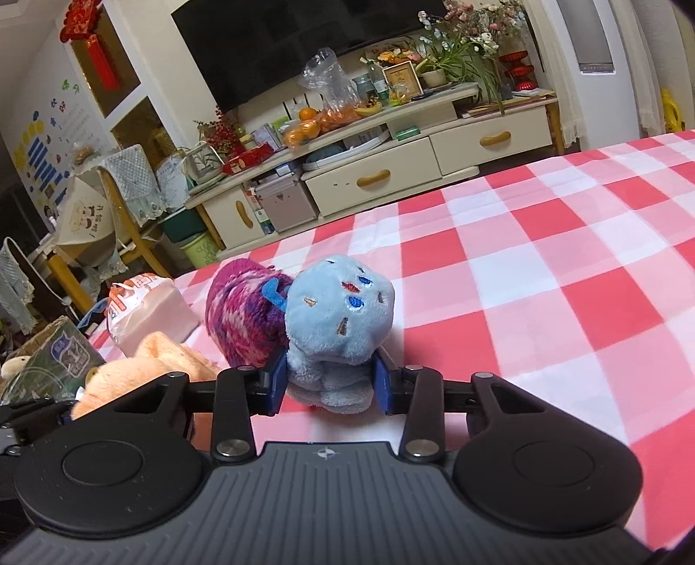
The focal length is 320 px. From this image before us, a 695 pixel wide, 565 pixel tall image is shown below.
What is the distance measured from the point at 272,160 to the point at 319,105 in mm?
383

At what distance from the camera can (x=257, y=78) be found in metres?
1.278

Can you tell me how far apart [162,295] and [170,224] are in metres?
1.477

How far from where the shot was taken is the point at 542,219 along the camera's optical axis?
0.217 m

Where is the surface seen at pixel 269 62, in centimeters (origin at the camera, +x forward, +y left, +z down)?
(122.7, 27.7, -96.2)

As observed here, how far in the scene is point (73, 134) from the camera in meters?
1.566

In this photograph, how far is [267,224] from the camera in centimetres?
143.3

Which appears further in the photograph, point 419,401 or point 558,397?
point 558,397

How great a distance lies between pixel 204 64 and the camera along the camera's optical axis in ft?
4.094

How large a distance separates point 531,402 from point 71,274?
74.06 inches

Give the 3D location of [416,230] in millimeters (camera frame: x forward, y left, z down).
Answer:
(287, -79, -39)

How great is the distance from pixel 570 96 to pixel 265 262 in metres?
1.287

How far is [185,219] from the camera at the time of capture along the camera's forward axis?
1528mm

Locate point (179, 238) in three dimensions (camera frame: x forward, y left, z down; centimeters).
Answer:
(161.1, 81.7, -19.1)

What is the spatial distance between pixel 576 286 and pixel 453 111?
45.52 inches

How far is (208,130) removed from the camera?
1.459 meters

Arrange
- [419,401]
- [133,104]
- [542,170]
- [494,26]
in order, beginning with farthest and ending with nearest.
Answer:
[133,104] → [494,26] → [542,170] → [419,401]

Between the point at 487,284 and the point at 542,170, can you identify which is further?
the point at 542,170

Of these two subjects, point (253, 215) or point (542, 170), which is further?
point (253, 215)

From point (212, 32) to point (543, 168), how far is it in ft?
5.150

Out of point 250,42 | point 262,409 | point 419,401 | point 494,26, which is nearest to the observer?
point 419,401

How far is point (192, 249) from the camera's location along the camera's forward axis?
1.603 meters

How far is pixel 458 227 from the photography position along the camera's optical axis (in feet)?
0.859
